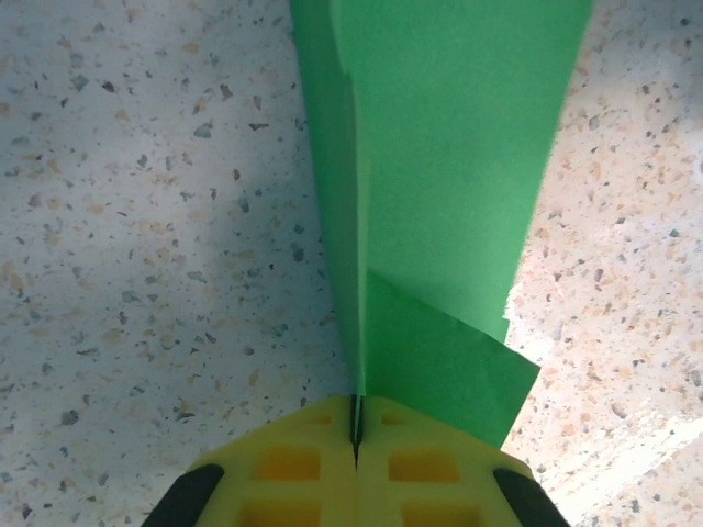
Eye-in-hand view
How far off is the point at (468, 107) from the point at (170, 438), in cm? 10.5
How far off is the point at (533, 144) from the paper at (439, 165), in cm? 2.6
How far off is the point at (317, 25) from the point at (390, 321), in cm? 6.9
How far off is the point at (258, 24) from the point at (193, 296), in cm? 6.3
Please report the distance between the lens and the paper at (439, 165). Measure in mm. 101
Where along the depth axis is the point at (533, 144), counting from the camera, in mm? 107
